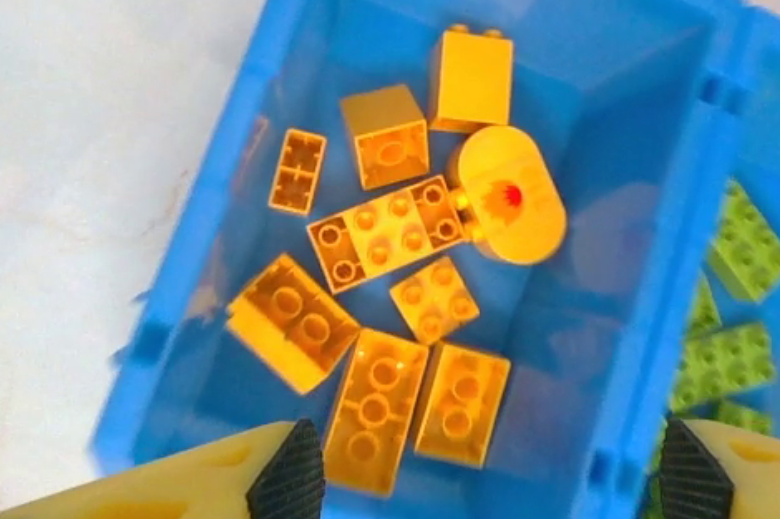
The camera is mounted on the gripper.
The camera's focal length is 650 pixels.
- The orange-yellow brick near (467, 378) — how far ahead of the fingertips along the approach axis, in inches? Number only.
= 6.3
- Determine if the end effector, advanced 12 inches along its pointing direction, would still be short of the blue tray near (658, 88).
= no
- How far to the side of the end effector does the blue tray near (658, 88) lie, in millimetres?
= right: 69
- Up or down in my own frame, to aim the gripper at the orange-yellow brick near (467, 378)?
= down
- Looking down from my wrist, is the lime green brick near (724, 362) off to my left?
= no
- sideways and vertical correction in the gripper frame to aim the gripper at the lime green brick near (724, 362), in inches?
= right: 4.8, down: 5.7
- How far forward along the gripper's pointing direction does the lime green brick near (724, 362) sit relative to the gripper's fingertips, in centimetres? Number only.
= 20.1
